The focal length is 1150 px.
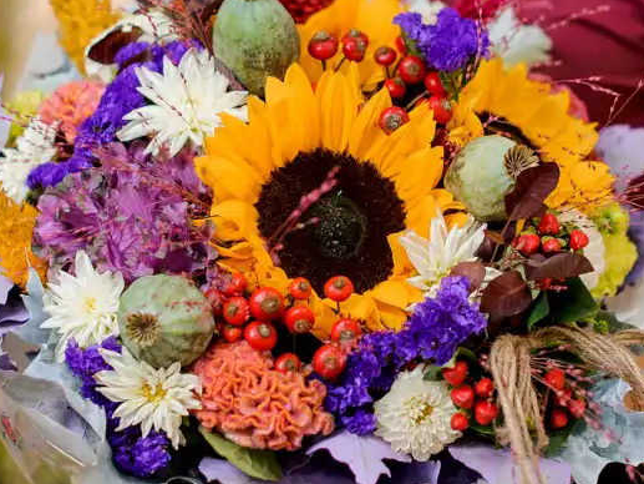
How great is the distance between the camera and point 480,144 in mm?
680

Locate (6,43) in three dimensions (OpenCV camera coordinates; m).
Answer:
(-0.56, -0.35, 2.05)

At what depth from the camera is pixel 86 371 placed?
67 cm

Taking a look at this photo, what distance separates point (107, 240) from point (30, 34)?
1808 millimetres

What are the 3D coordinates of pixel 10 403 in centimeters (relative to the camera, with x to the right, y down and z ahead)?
(-18, 9, 68)

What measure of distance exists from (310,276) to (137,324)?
11 cm

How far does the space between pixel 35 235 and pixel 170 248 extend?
98 millimetres

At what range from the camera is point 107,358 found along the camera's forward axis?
25.5 inches

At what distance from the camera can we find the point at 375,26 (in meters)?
0.76

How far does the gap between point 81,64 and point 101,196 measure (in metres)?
0.19

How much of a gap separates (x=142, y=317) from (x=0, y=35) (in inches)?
59.5

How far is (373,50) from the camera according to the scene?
29.3 inches

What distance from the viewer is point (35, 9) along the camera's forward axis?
2.44m

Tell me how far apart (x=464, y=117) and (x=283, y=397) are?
0.70 ft

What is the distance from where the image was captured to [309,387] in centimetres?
66

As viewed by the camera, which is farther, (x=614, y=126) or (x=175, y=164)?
(x=614, y=126)

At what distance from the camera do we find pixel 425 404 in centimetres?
65

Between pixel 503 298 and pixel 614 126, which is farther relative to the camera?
pixel 614 126

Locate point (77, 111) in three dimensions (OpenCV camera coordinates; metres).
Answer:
(-0.16, -0.09, 0.76)

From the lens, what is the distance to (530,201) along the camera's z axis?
2.15 ft
